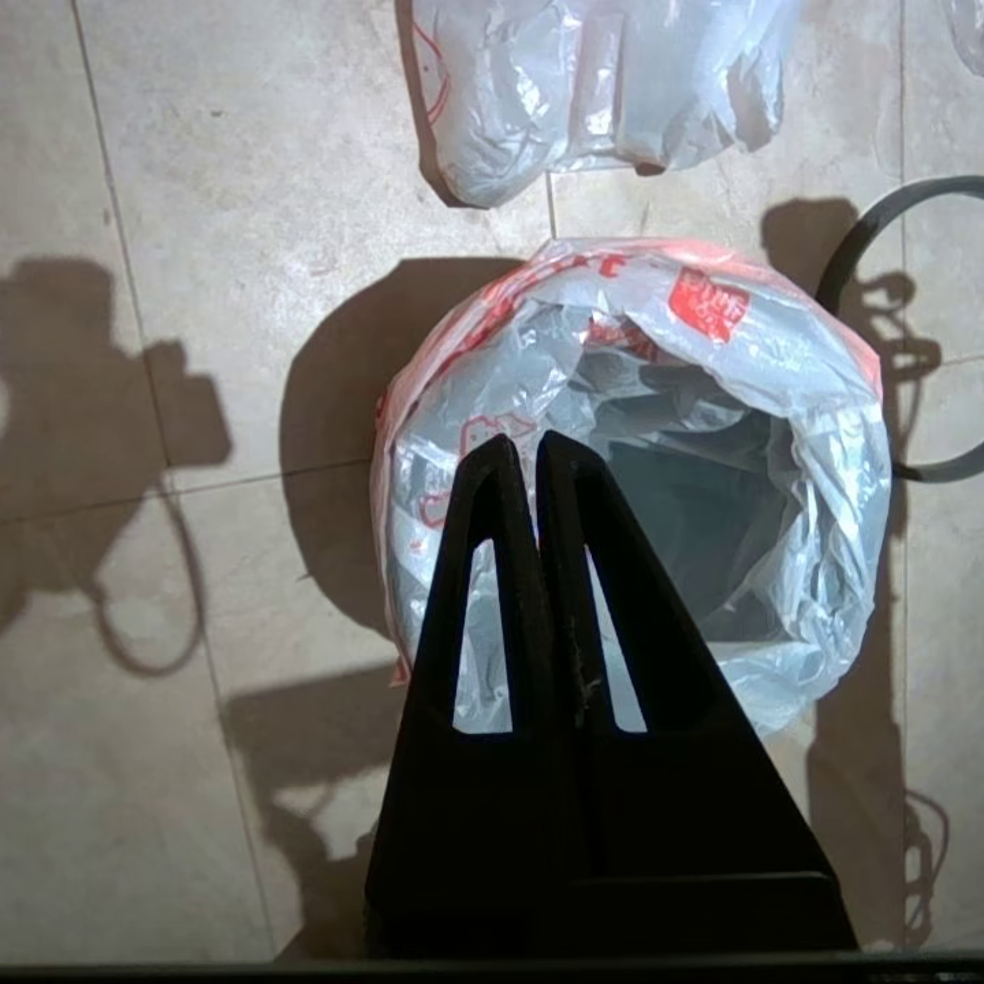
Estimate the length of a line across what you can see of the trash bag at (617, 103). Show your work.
True span ≈ 23.1 cm
Opposite edges: (422, 103), (781, 103)
Span in pixels = 781 - 422 = 359 px
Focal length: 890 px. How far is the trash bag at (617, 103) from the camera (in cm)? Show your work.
Distance from the camera = focal length × true span / span in pixels = 890 × 23.1 / 359 = 57.3 cm
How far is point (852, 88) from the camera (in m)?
0.68
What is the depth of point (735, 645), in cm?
44.9
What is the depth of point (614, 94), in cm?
58.6
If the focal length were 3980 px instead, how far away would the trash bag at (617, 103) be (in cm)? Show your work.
Distance from the camera = focal length × true span / span in pixels = 3980 × 23.1 / 359 = 256.1 cm
